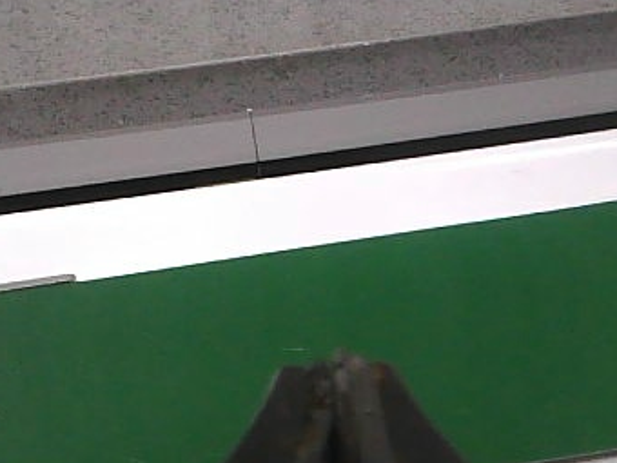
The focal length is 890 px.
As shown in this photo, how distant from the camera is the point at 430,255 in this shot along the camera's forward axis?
1.450ft

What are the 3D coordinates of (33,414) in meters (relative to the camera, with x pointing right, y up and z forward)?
(-0.117, -0.078, 0.386)

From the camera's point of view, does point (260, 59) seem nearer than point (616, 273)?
No

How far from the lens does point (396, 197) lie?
59.6cm

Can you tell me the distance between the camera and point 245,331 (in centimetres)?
41.3

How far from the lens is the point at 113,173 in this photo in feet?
2.040

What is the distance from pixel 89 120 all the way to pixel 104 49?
0.049 metres

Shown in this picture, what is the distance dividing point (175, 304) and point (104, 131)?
0.665ft

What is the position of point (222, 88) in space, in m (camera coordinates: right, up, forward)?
(-0.056, 0.093, 0.579)

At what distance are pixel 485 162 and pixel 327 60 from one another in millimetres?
135

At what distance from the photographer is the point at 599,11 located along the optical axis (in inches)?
22.60

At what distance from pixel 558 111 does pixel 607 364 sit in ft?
0.960

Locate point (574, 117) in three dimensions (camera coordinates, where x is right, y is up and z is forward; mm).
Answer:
(190, 82, 632)

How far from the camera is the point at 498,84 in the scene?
60.5 cm

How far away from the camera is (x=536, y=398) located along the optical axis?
0.365m

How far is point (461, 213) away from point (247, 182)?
153 millimetres

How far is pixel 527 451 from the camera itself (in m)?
0.345

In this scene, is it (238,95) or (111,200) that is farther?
(111,200)

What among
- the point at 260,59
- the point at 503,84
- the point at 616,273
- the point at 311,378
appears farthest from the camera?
the point at 503,84

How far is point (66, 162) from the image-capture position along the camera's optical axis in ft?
2.003

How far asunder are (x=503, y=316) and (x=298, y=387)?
0.311m

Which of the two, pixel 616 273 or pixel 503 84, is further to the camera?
pixel 503 84

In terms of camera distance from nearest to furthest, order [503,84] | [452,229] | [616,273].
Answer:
[616,273] < [452,229] < [503,84]
